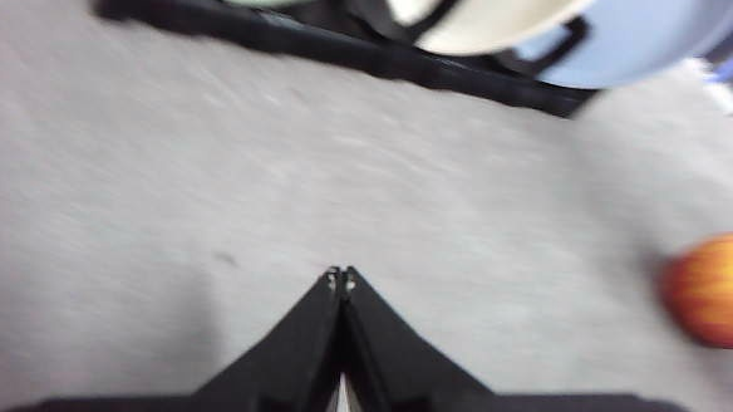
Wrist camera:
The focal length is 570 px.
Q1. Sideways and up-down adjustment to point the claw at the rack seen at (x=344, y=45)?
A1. Right by 0.2 centimeters, then up by 2.3 centimeters

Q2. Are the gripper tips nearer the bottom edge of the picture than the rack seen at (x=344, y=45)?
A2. Yes

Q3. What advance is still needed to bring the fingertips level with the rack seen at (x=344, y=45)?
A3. 23.1 centimeters

